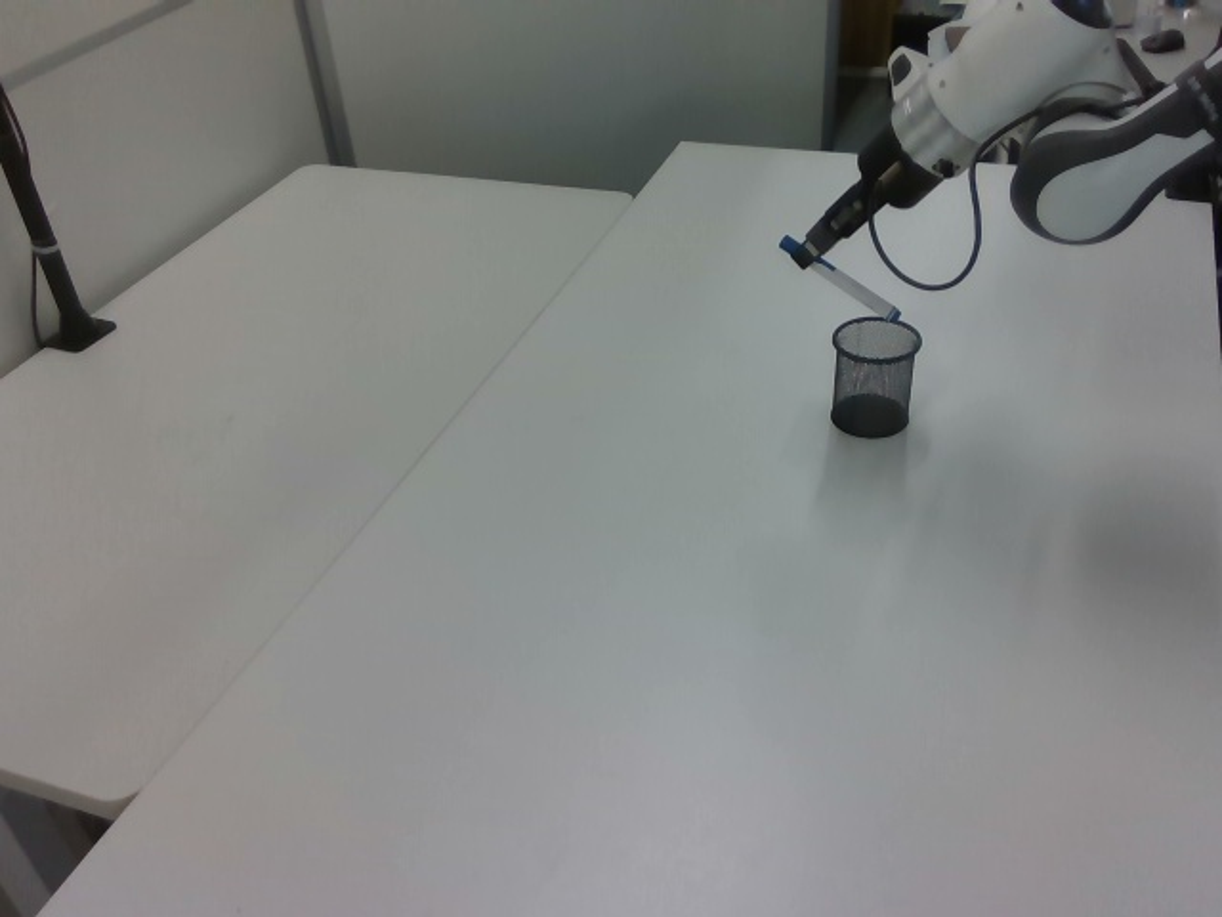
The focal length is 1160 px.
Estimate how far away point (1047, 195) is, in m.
0.924
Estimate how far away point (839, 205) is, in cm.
112.1
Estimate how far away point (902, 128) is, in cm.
102.7
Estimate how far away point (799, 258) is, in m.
1.177
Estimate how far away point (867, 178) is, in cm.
107.2
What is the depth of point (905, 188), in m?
1.059
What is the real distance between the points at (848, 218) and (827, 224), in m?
0.021
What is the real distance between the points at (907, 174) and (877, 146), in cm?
4.1
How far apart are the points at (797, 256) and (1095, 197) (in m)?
0.327
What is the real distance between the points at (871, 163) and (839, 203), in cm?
6.3
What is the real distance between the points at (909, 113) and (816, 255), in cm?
18.9
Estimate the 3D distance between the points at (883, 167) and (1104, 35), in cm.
21.0
